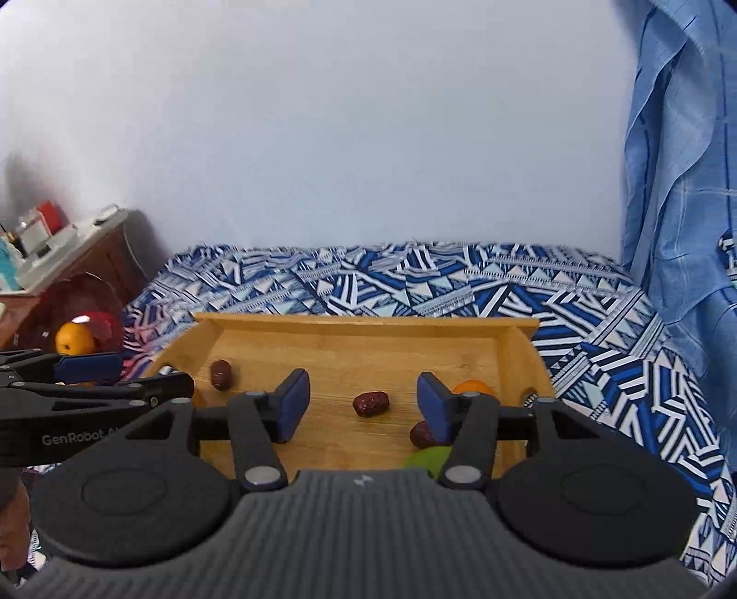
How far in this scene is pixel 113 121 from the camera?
487mm

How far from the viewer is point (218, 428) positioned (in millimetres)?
82

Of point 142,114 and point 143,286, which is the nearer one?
point 142,114

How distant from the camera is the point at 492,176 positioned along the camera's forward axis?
18.81 inches

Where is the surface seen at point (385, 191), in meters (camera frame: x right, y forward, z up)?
(0.032, 0.524, 0.161)

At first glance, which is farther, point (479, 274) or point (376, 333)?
point (479, 274)

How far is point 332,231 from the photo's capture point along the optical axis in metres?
0.582

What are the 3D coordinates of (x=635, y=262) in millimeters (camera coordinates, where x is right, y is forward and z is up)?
(468, 457, 54)

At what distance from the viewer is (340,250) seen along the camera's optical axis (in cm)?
55.9

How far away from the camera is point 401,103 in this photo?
43.6 centimetres

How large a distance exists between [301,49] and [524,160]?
1.213 ft

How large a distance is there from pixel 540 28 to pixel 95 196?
3.068 ft

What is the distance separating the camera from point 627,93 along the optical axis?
1.113 ft

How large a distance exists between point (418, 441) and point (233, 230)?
532 mm

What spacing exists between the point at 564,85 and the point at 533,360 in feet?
1.320

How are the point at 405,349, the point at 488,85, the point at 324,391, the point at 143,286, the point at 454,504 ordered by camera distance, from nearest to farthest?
the point at 454,504 → the point at 324,391 → the point at 405,349 → the point at 488,85 → the point at 143,286

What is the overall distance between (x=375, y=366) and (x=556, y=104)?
0.441 metres

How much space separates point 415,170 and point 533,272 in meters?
0.231

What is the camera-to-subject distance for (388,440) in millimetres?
245

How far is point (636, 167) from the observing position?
38.5 centimetres

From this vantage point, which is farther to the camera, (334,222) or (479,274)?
(334,222)

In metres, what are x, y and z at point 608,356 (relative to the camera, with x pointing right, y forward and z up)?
(0.251, 0.285, -0.065)

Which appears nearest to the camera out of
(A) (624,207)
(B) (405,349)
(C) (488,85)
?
(B) (405,349)
